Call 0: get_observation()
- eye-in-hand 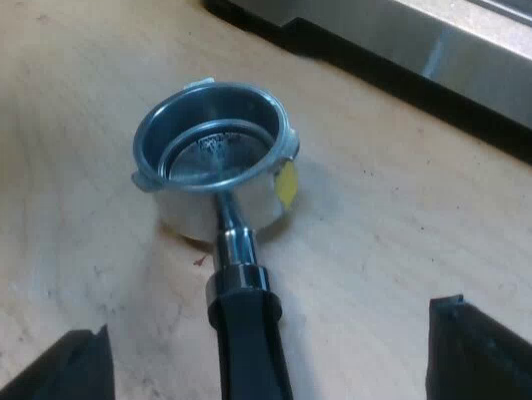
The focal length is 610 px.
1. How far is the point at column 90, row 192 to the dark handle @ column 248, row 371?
roughly 12.1 centimetres
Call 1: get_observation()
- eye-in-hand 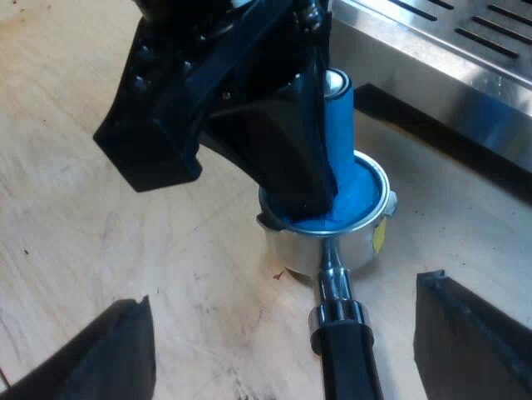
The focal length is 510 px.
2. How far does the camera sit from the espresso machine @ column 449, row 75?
Its depth is about 25.7 centimetres.
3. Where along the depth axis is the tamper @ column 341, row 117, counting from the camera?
Its depth is about 18.7 centimetres.
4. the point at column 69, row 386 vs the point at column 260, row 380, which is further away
That would be the point at column 260, row 380.
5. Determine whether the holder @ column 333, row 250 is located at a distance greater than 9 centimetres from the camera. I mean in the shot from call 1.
Yes
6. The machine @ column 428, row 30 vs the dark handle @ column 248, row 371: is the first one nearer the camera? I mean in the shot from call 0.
No
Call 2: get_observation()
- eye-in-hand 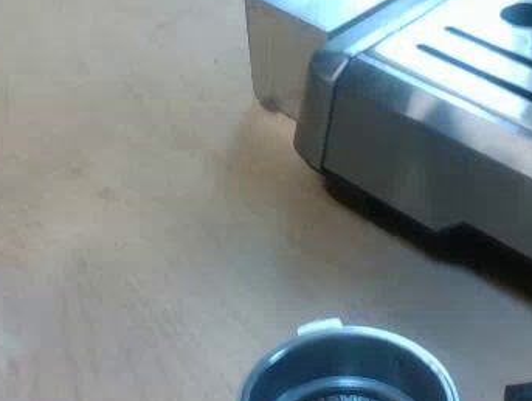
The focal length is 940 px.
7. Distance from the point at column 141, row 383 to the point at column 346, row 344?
Close to 7.7 centimetres.
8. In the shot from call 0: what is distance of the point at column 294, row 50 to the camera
31.7 centimetres or so.
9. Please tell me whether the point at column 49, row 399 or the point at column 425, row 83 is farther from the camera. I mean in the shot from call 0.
Probably the point at column 425, row 83.
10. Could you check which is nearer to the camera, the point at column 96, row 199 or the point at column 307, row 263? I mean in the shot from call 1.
The point at column 307, row 263 is nearer.
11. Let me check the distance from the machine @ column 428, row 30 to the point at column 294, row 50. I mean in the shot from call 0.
Somewhere around 8.4 centimetres.
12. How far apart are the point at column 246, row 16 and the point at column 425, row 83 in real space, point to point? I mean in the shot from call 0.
roughly 10.7 centimetres
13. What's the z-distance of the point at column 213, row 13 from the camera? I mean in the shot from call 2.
I'd say 49.6 centimetres.
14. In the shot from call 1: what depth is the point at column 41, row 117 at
Approximately 33.7 centimetres.
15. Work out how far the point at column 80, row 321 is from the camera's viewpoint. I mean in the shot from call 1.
Somewhere near 24.2 centimetres.
